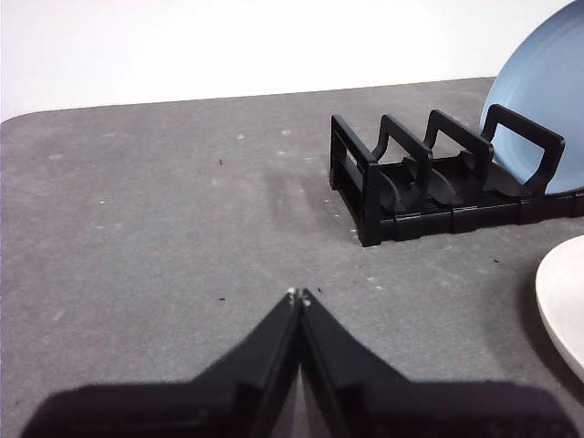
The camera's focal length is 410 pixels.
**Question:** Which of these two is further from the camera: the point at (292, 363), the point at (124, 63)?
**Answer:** point at (124, 63)

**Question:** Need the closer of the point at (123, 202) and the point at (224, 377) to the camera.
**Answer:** point at (224, 377)

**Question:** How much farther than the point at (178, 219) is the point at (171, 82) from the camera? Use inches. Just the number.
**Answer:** 12.6

